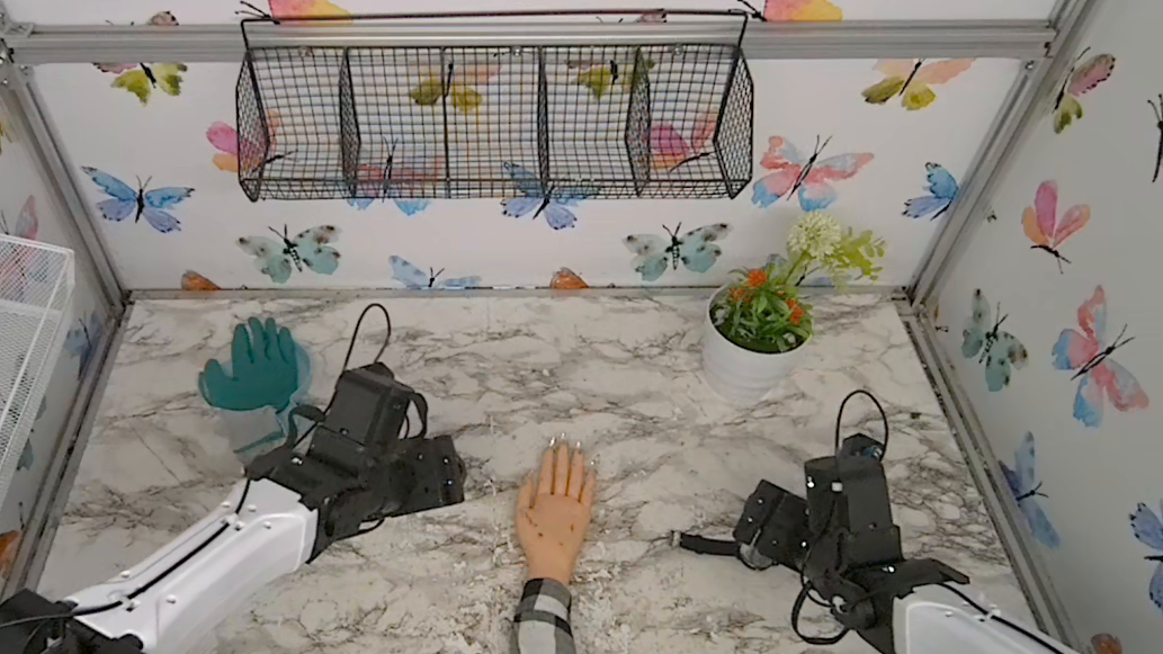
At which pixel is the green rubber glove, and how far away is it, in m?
(268, 368), 1.139 m
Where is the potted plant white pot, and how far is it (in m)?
(760, 319), 0.998 m
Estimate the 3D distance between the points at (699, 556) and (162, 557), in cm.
64.3
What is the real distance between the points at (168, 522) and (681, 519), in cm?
60.7
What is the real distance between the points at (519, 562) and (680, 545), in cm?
18.7
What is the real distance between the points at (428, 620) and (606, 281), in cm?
59.2
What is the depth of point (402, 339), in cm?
118.4
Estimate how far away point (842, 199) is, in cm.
115.3
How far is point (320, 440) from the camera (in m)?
0.689
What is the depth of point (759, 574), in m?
0.958
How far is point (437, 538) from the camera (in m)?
0.986
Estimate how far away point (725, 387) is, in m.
1.104
